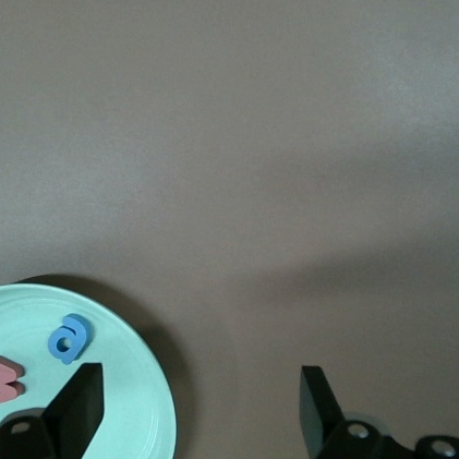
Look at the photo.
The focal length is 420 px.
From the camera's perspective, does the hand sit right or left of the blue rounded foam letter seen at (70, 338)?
Right.

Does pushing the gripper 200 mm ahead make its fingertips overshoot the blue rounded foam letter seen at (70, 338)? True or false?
True.

